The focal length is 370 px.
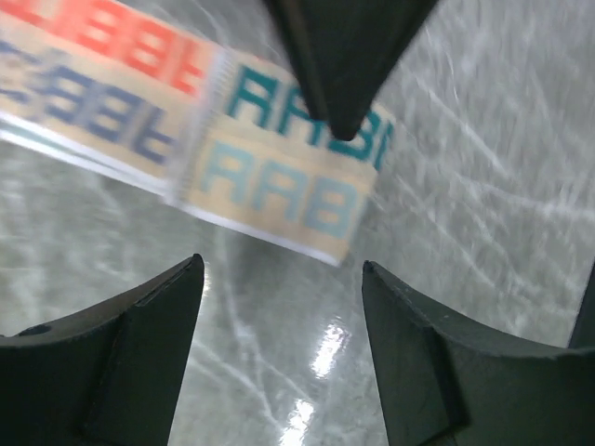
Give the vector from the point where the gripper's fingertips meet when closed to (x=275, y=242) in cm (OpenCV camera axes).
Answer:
(-0.9, -0.5, 11.8)

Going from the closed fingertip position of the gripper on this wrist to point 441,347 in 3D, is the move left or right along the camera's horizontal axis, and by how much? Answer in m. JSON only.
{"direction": "right", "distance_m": 0.034}

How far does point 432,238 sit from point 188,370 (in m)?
0.22

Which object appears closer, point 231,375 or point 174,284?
point 174,284

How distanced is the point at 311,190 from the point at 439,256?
12.4cm

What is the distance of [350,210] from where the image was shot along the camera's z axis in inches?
10.81

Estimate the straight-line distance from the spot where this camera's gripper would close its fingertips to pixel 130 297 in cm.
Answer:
6.4

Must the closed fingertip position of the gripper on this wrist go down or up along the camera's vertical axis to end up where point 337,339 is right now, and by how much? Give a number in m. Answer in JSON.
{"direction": "down", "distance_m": 0.072}

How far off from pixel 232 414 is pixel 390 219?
7.69 inches

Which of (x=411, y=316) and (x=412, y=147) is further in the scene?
(x=412, y=147)

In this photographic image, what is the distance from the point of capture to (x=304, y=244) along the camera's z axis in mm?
274

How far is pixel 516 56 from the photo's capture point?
0.33 metres

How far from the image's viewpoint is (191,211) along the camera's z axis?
0.922 feet

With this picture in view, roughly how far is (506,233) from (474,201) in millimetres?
40

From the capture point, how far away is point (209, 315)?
0.28 m

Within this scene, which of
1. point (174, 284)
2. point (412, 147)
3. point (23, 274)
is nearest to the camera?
point (174, 284)

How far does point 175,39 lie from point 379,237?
22.6 cm

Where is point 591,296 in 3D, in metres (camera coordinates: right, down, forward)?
(0.260, 0.063, 0.316)

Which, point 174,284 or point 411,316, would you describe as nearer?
point 411,316

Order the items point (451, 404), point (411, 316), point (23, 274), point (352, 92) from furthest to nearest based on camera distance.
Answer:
1. point (23, 274)
2. point (352, 92)
3. point (411, 316)
4. point (451, 404)

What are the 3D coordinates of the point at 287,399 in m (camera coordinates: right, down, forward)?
(-0.006, 0.133, 0.277)

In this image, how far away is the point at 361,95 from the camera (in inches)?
6.89

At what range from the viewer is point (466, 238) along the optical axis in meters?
0.31

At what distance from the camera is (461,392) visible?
0.06 metres

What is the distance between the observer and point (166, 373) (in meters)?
0.11

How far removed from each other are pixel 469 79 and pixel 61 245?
1.201 ft

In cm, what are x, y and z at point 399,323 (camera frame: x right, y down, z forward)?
(2.8, 2.7, 9.8)
